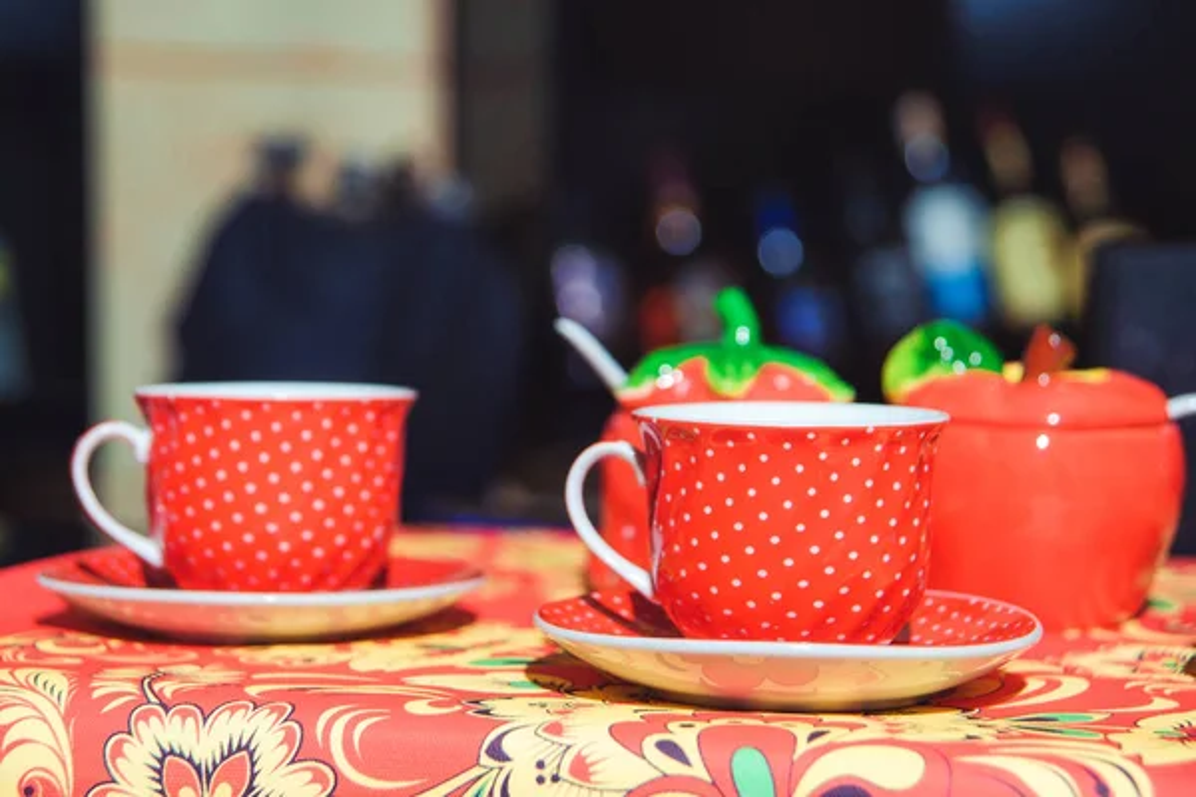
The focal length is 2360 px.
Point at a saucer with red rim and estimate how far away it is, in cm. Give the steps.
Location: (794, 666)
Opposite edges: (539, 626), (1025, 650)
Span in the image = sqrt((1025 - 539)^2 + (650 - 626)^2) = 487 px
Physical span: about 13.9 cm
Depth = focal length * physical span / span in the image = 2360 * 13.9 / 487 = 67.4 cm
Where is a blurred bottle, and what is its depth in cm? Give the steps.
Location: (941, 216)
Opposite edges: (913, 92), (969, 323)
Span in the image = sqrt((969 - 913)^2 + (323 - 92)^2) = 238 px
Physical span: about 22.4 cm
Depth = focal length * physical span / span in the image = 2360 * 22.4 / 238 = 222.1 cm
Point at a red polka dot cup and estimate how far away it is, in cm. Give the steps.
Location: (778, 517)
Opposite edges: (567, 505), (925, 525)
Span in the image = sqrt((925 - 567)^2 + (525 - 505)^2) = 359 px
Physical span: about 10.7 cm
Depth = focal length * physical span / span in the image = 2360 * 10.7 / 359 = 70.3 cm
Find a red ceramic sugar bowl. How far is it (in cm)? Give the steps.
Location: (1045, 475)
Opposite edges: (929, 327), (1141, 606)
Span in the image = sqrt((1141 - 929)^2 + (606 - 327)^2) = 350 px
Physical span: about 12.0 cm
Depth = focal length * physical span / span in the image = 2360 * 12.0 / 350 = 80.9 cm
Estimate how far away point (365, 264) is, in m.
1.969
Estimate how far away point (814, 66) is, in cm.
238.7
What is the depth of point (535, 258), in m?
2.434
